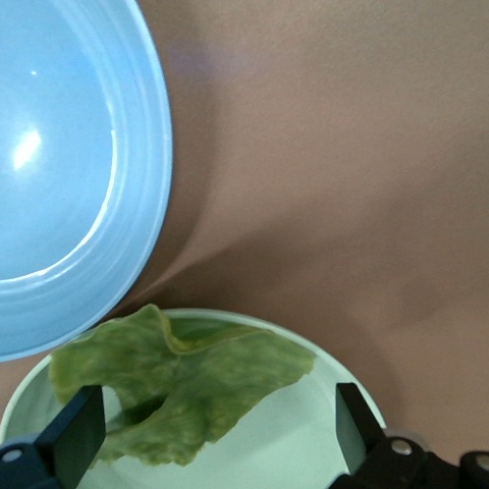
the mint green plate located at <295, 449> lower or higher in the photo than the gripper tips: lower
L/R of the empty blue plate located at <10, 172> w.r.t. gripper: left
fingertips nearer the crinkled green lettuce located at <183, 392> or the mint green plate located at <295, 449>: crinkled green lettuce
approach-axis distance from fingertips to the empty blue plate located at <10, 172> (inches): 0.8
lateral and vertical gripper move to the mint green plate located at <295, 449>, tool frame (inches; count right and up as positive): 1.5, -2.3
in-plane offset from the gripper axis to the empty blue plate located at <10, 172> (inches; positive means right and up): -3.7, 3.6
